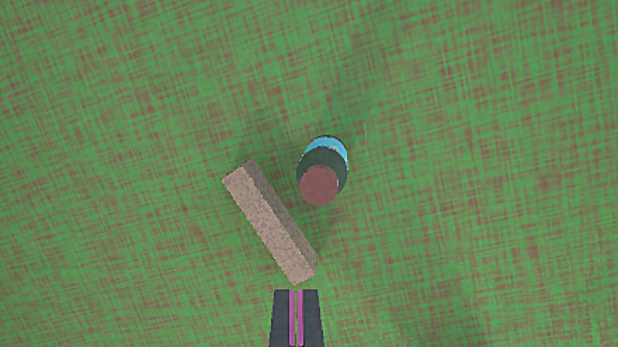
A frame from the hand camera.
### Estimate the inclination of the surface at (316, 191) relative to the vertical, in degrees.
90

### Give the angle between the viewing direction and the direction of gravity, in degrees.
14

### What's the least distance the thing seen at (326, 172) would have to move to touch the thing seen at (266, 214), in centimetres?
4.8

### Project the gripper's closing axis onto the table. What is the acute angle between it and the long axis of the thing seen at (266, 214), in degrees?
58

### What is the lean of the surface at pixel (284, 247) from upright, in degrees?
90

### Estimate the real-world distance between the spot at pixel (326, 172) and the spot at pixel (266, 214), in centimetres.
12.8

